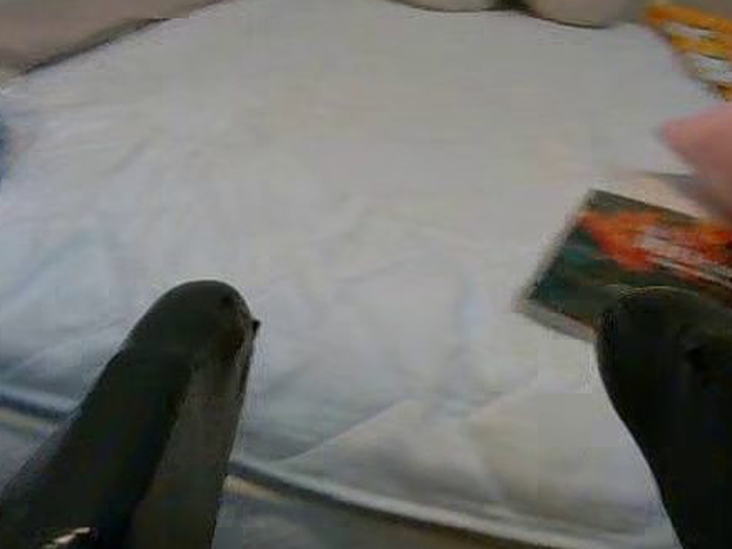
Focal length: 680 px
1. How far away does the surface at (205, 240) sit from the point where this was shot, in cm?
49.4cm
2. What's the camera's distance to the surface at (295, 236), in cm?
50.6cm
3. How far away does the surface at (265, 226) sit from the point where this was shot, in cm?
51.6cm
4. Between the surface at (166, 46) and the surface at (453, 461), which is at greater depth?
The surface at (166, 46)
